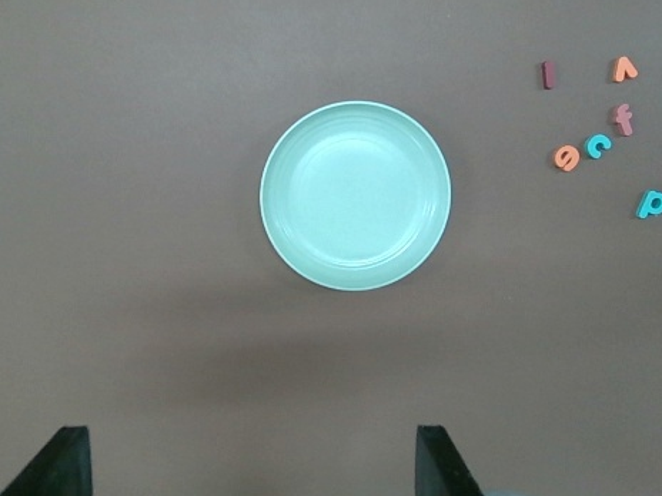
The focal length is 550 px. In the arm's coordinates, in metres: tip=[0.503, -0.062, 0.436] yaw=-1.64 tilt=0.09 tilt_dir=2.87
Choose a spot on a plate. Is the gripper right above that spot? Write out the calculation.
Plate: at (357, 176)
Going straight down, the gripper lands at: (287, 215)
Offset right in the image ≈ 0.074 m
Offset up in the image ≈ 0.040 m
Image right, in the arm's axes = (cos(yaw), sin(yaw)) = (cos(-1.64), sin(-1.64)) = (-0.069, -0.998)
Image up, in the arm's axes = (-sin(yaw), cos(yaw)) = (0.998, -0.069)
Move = offset right × image right + offset up × image up = 0.074 × (-0.069, -0.998) + 0.040 × (0.998, -0.069) = (0.035, -0.077) m
Goal = tip + move = (0.503, -0.062) + (0.035, -0.077) = (0.538, -0.139) m
Distance to move = √(0.035² + (-0.077)²) = 0.085 m
Lined up (within 0.02 m)? 0.085 ≥ 0.02, so no
